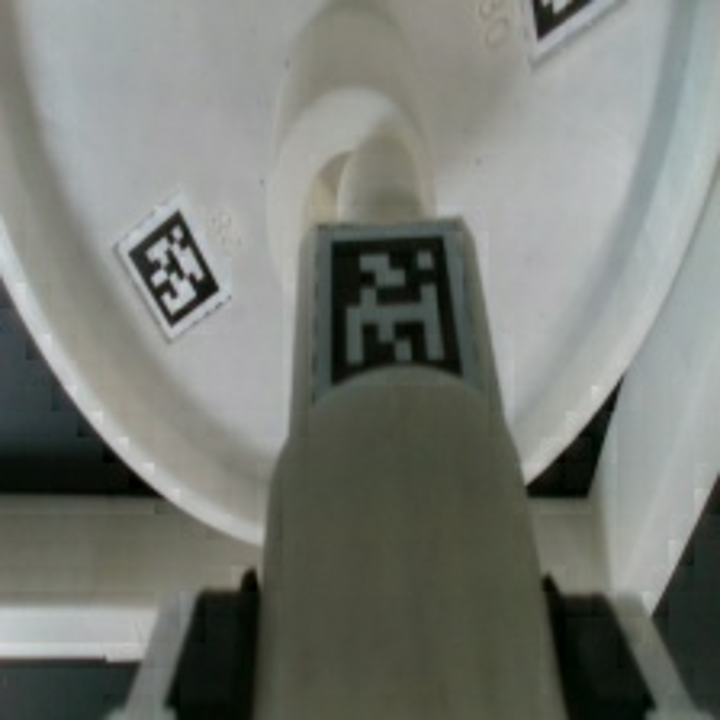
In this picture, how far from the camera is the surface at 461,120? 14.3 cm
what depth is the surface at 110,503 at 19.9 cm
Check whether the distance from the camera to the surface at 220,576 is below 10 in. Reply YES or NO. YES
